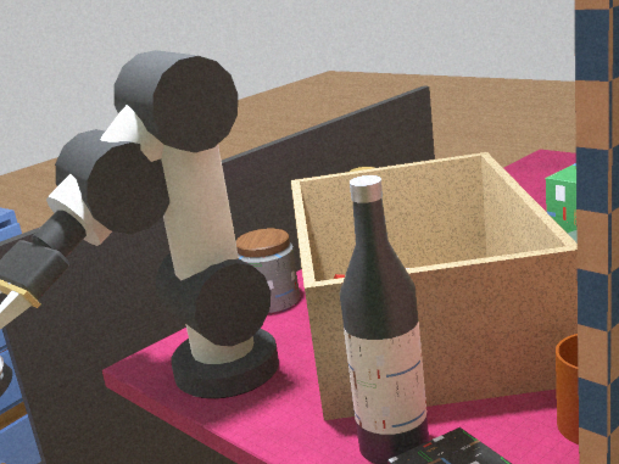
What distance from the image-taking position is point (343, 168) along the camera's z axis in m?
1.848

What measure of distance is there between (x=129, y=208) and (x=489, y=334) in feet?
1.409

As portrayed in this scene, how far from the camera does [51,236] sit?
932mm

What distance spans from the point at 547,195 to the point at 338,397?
415mm

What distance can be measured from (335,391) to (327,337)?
70 mm

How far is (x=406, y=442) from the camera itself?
860 millimetres

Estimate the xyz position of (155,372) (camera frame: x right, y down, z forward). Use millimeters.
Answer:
(-208, 190, 1122)

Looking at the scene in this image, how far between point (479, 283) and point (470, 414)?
5.96 inches

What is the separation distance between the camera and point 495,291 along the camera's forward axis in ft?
3.012

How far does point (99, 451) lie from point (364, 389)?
84.7 cm

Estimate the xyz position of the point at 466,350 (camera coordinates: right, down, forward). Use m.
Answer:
(0.175, 0.133, 0.941)

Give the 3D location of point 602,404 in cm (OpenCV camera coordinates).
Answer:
(18.9, 11.2, 54.3)

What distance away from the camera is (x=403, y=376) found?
83.5 cm

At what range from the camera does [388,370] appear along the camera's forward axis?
2.717 ft

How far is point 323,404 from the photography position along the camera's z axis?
0.956 meters

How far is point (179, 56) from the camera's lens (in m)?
0.922

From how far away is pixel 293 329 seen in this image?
1188 mm
